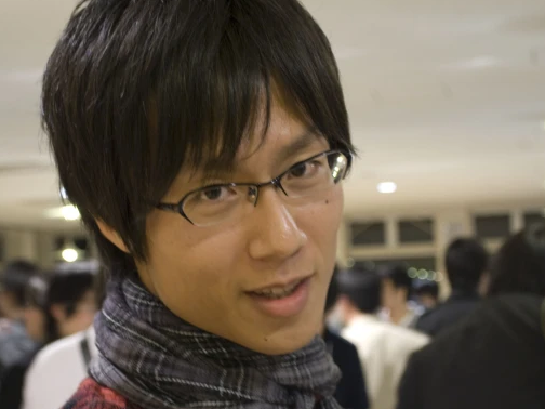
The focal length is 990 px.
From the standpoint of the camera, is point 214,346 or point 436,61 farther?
point 436,61

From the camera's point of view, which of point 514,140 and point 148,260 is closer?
point 148,260

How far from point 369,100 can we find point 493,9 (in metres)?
2.84

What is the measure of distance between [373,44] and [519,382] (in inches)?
168

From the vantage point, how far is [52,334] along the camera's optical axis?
4235 mm

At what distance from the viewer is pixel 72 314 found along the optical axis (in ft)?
12.5

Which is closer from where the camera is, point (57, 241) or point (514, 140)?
point (514, 140)

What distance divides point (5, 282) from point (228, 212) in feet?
18.9

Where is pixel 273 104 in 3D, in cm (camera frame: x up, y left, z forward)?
(9, 0, 85)

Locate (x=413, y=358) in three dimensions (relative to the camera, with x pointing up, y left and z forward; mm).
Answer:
(-480, -439, 3069)

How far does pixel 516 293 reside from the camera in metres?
2.93

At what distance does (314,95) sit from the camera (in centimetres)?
88

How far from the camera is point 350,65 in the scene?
7386mm

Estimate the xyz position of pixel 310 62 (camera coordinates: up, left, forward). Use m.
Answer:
(0.13, -0.03, 0.89)

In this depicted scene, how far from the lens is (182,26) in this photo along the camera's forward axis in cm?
84

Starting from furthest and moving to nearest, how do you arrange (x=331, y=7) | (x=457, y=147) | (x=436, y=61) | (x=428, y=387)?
1. (x=457, y=147)
2. (x=436, y=61)
3. (x=331, y=7)
4. (x=428, y=387)

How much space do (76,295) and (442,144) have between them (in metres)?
8.39

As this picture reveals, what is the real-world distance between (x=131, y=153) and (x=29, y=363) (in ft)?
9.18

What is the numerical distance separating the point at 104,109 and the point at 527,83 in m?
7.97

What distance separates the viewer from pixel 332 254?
92cm

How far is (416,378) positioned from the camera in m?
3.05

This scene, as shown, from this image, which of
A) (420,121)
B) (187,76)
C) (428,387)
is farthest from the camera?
(420,121)

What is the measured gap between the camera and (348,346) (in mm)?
3813
